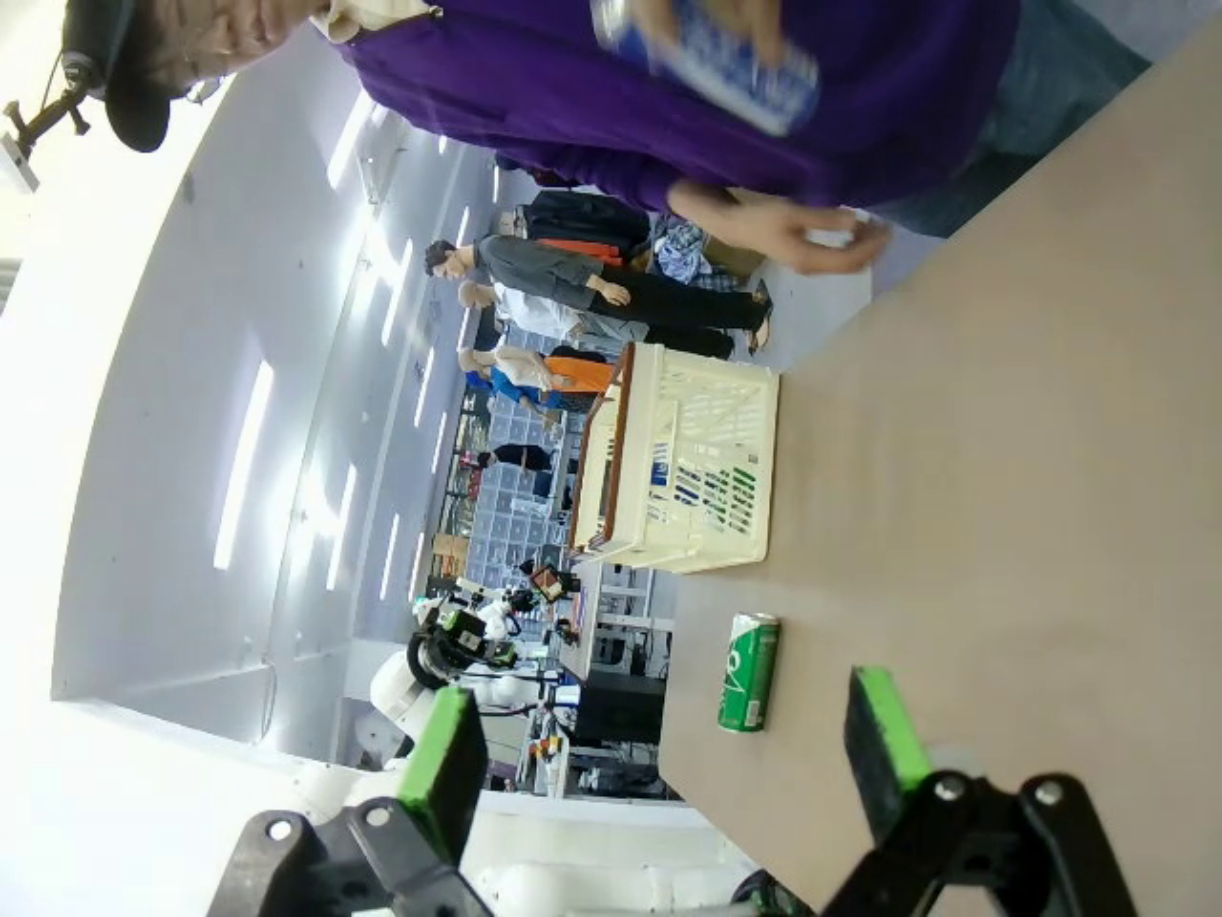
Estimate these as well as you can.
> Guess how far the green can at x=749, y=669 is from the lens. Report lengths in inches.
29.0 inches
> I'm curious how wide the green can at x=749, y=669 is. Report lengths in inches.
2.1 inches
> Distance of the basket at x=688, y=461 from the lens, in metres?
0.830 metres
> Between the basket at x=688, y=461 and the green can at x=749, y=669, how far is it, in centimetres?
25.9 centimetres
